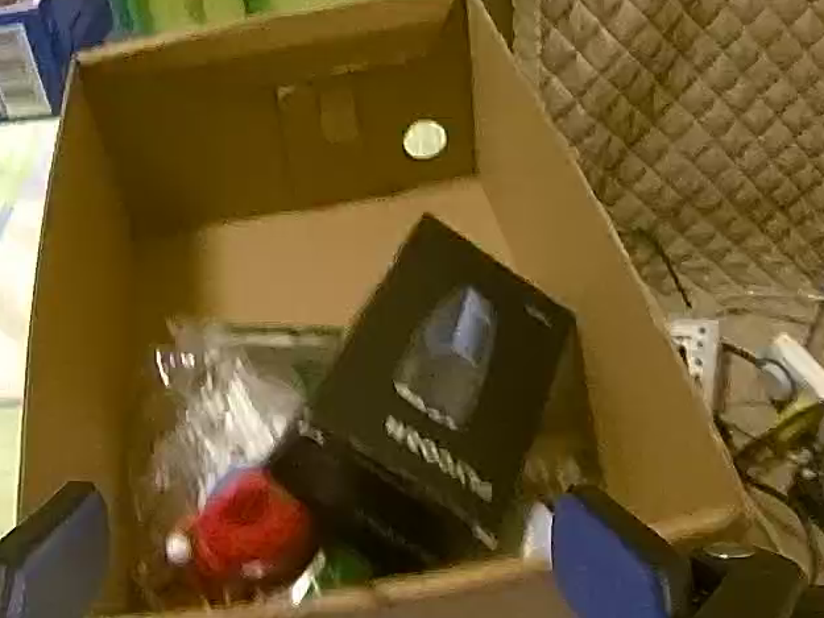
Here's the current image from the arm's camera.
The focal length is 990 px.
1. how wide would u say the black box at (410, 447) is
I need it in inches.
About 3 in.
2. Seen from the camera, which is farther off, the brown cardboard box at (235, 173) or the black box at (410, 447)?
The brown cardboard box is deeper.
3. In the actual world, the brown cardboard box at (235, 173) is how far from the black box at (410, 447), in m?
It's about 0.26 m.
